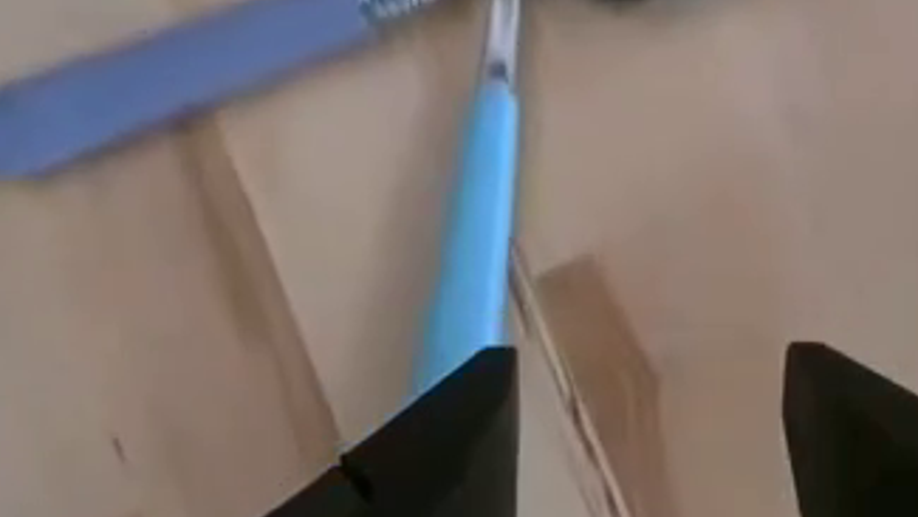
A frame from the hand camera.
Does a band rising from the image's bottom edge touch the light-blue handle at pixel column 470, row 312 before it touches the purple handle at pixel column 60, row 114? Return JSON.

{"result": "yes"}

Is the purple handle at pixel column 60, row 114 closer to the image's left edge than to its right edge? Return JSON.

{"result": "yes"}

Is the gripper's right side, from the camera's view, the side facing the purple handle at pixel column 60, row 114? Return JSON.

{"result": "no"}

